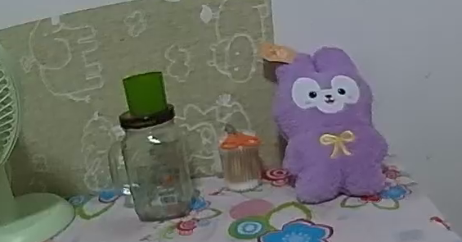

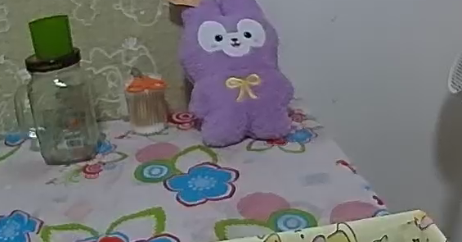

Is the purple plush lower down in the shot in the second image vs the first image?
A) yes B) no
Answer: B
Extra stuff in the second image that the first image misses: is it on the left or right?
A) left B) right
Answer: B
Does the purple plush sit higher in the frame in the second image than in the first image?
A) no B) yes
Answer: B
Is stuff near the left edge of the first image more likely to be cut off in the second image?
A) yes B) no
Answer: A
